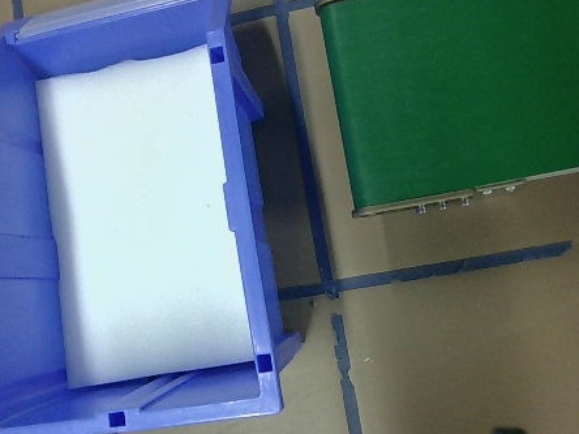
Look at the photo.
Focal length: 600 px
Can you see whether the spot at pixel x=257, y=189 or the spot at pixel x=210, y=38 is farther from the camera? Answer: It would be the spot at pixel x=257, y=189.
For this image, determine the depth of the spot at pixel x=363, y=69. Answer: It's roughly 428 millimetres from the lens.
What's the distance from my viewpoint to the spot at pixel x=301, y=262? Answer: I'd say 491 millimetres.
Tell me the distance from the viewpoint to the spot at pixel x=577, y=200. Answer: I'd say 466 millimetres.
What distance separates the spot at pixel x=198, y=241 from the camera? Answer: About 472 millimetres.
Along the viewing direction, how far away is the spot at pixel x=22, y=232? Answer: About 447 millimetres from the camera.
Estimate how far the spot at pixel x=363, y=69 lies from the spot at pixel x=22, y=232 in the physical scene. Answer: Estimated: 279 millimetres.
